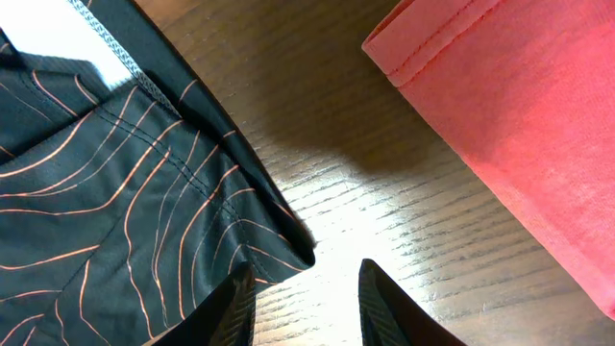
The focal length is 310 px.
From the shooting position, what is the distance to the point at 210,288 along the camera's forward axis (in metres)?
0.147

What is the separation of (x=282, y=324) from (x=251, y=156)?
8.5 cm

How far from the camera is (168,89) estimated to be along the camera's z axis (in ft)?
0.399

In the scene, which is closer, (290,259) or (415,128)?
(415,128)

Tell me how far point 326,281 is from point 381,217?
39 millimetres

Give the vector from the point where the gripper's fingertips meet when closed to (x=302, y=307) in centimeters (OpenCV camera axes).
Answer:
(-0.1, 2.9, 5.1)

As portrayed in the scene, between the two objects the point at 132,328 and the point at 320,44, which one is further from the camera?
the point at 132,328

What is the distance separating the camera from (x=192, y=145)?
127 millimetres

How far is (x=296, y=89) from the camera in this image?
116 millimetres

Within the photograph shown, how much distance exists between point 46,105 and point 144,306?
0.104 m

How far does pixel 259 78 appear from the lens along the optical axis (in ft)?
0.383

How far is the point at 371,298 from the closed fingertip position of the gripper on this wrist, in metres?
0.024

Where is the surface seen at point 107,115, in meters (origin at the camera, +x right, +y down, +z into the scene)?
(-0.081, -0.023, 0.126)

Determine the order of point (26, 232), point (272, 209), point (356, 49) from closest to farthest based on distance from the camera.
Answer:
point (356, 49), point (272, 209), point (26, 232)

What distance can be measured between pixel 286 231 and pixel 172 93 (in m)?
0.073

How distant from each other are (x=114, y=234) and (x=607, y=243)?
0.204 metres

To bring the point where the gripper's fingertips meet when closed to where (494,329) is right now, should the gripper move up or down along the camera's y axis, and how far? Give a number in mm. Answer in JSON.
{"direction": "down", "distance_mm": 35}

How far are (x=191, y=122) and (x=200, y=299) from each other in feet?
0.281

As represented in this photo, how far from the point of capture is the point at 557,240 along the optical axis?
117 millimetres

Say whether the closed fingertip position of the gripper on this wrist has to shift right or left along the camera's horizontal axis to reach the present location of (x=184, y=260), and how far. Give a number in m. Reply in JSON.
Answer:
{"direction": "left", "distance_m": 0.056}

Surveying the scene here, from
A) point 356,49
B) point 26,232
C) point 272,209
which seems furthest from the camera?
point 26,232

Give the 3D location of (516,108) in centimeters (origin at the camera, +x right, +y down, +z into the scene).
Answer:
(7.1, -2.1, 10.4)

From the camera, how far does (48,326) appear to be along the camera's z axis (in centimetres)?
17.3

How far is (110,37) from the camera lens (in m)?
0.119

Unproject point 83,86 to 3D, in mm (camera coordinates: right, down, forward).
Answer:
(-90, -34, 125)

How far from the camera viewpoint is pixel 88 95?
126 millimetres

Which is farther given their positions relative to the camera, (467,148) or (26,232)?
(26,232)
